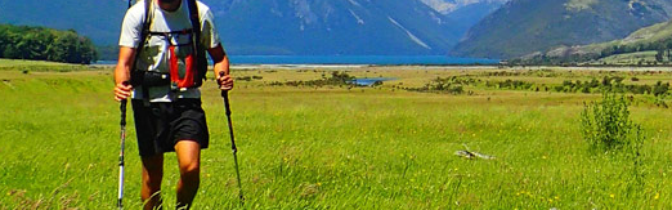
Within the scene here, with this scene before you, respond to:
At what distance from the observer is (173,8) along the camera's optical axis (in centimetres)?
908

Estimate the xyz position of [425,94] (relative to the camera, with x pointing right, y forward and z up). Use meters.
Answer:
(8.23, 76.77, 0.90)

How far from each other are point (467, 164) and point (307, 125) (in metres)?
12.9

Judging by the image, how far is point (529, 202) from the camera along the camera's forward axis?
1152 cm

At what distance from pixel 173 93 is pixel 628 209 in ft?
19.3

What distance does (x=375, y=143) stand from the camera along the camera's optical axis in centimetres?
2139

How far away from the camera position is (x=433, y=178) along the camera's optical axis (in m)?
14.0

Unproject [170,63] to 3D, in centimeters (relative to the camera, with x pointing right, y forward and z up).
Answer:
(-161, 897, 43)

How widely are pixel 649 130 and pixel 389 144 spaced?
33.3 feet

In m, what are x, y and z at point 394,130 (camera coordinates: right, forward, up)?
(1.86, 26.24, -0.80)

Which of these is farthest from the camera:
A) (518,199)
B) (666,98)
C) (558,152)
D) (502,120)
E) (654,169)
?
(666,98)

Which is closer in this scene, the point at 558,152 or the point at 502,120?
the point at 558,152

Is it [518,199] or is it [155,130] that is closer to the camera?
[155,130]

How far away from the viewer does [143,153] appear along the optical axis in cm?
919

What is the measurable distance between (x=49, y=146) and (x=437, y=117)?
1499 centimetres

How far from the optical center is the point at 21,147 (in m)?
20.8

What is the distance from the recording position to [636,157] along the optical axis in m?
15.9

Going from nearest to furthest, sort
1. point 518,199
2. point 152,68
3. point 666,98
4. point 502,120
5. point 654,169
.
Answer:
point 152,68, point 518,199, point 654,169, point 502,120, point 666,98

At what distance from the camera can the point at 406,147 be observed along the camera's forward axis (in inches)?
785

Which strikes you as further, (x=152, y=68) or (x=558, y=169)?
(x=558, y=169)

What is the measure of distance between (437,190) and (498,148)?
7.92 meters

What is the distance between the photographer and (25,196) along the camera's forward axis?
400 inches

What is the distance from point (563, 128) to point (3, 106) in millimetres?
25394
